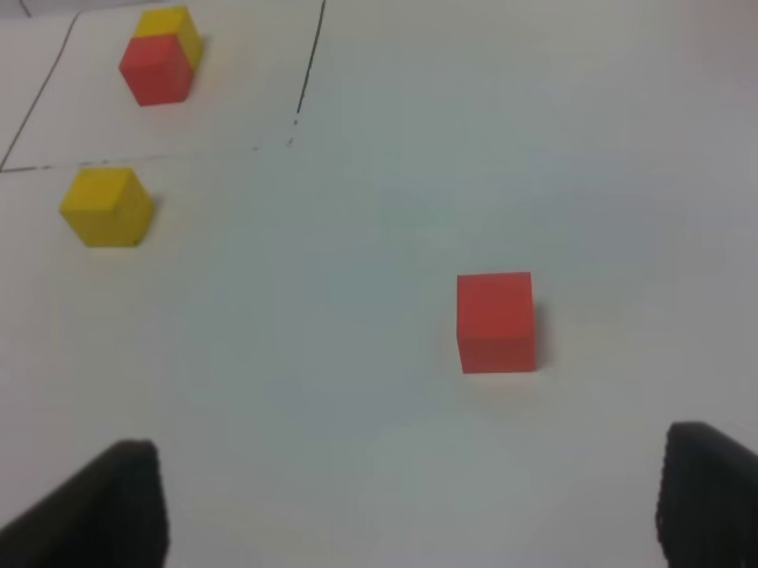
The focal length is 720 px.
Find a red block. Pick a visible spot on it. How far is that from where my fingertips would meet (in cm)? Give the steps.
Where the fingertips would meet: pixel (396, 464), depth ≈ 12.0 cm
Red block: pixel (496, 323), depth ≈ 37.3 cm
Ahead = object depth - fingertip depth = 37.3 - 12.0 = 25.3 cm
Right of the fingertips ≈ 5.7 cm
Down from the fingertips ≈ -1.0 cm
Total distance = √(ahead² + right² + down²) = √(25.3² + 5.7² + (-1.0)²) = 26.0 cm
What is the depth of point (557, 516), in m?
0.341
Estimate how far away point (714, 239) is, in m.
0.422
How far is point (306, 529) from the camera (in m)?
0.357
